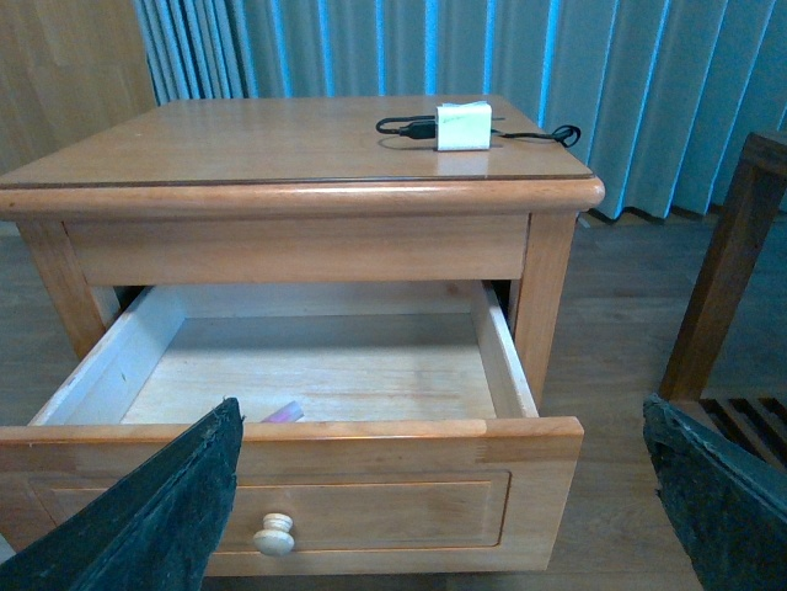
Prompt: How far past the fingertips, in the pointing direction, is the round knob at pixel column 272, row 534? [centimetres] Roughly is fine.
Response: 11

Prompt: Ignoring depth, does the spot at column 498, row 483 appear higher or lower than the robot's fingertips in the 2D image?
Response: lower

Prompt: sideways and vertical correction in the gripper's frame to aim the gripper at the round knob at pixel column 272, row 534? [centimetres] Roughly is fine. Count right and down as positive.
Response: [-8, 20]

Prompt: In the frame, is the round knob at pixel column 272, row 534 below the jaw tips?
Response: yes

